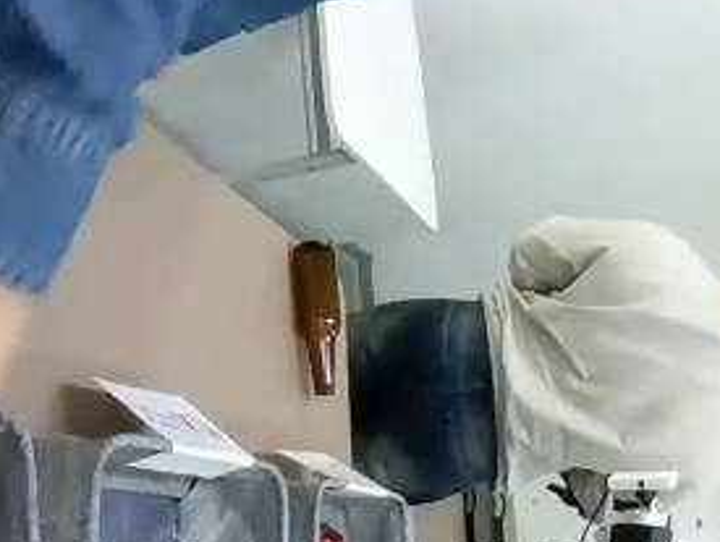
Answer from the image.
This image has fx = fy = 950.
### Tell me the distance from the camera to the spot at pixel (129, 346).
approx. 0.83 meters

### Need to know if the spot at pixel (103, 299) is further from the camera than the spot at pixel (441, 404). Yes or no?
no

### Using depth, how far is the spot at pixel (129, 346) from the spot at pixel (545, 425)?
approx. 0.92 meters

